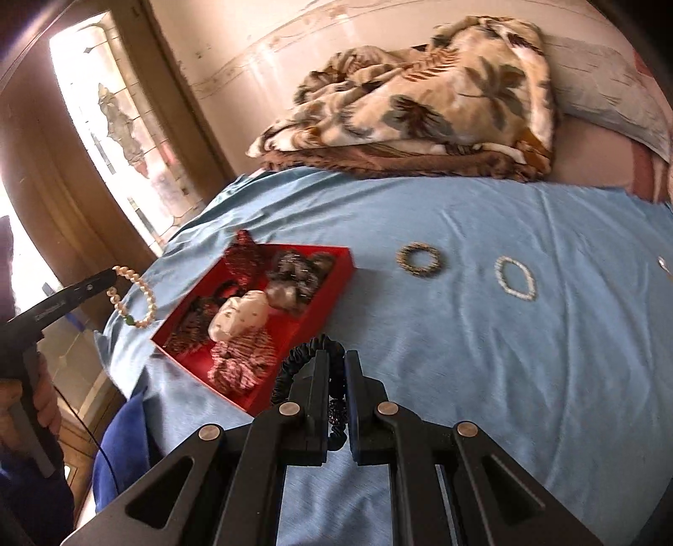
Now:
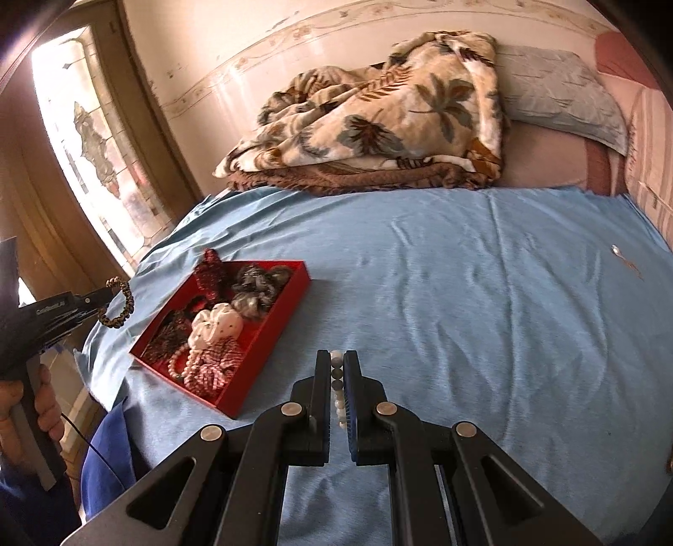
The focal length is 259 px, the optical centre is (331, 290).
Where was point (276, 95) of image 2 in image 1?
[312, 74]
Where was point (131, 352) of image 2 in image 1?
[153, 339]
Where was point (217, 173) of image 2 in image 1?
[250, 153]
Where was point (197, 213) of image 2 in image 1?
[229, 193]
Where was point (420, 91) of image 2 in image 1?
[470, 74]
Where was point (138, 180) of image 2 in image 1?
[167, 160]
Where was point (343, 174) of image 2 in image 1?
[387, 156]
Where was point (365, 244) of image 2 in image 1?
[414, 233]
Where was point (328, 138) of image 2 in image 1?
[372, 118]
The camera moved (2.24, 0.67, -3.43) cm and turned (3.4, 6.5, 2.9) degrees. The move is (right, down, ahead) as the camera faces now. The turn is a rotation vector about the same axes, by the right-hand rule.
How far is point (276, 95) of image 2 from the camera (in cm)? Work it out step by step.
Match in image 1: (312, 74)
Lens distortion: too large to triangulate
Estimated depth ≈ 73.3 cm
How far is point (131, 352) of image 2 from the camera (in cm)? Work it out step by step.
Match in image 1: (153, 339)
Lens distortion: too large to triangulate
Estimated depth ≈ 32.0 cm
